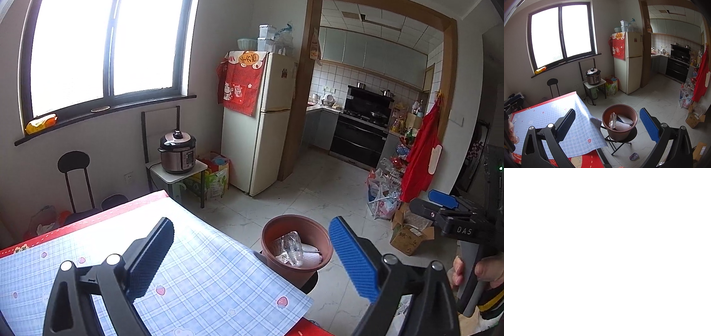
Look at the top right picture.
Find the real distance, not the image one, between the small black folding stool at (621, 142) and the spot at pixel (668, 122). Answer in m.
Answer:
1.08 meters.
Along the viewing direction, how far away is the small black folding stool at (621, 142)? Answer in m.
Answer:
0.58 meters.
Does the brown bucket at (619, 124) lie farther from the camera than the fridge at (629, 62)? Reply YES or NO.
Answer:
NO.
Does the desk at (546, 116) lie farther from the camera than the pressure cooker at (593, 76)? Reply YES or NO.
Answer:
NO.
dist the fridge at (629, 62) to the desk at (546, 116)? Answer in m.
Answer:
1.49 meters.
how far is it the brown bucket at (619, 124) to the pressure cooker at (593, 76)
Answer in m.
Answer:
1.02 meters.
From the camera, how far is the spot at pixel (668, 122)? Answer in m.
Answer:
1.00 meters.
Could you estimate how far the spot at pixel (647, 35) is from the camera? Answer in m.
Answer:
1.35 meters.
